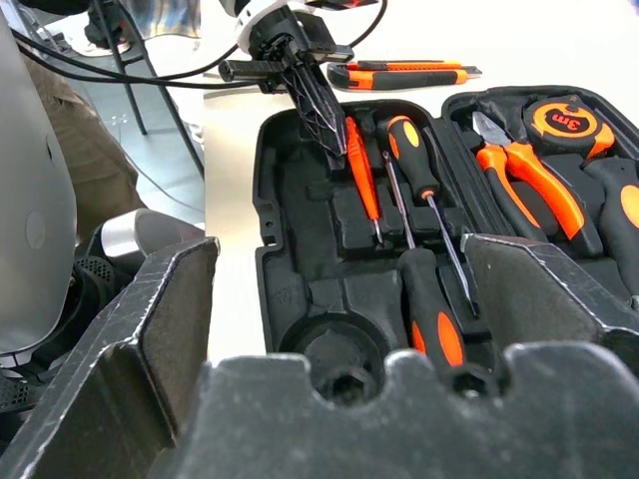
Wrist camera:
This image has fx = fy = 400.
- is the spot at pixel <253, 100> further away than 20 centimeters from cam
A) Yes B) No
- A) Yes
- Which is closer to where the photo was taken from, the spot at pixel <226, 310> or the spot at pixel <199, 298>?
A) the spot at pixel <199, 298> B) the spot at pixel <226, 310>
- A) the spot at pixel <199, 298>
- distance camera the spot at pixel <555, 248>
A) 7.3 centimeters B) 4.1 centimeters
- A) 7.3 centimeters
- Pick the nearer of the spot at pixel <234, 219> and the spot at pixel <515, 242>.
A) the spot at pixel <234, 219> B) the spot at pixel <515, 242>
- B) the spot at pixel <515, 242>
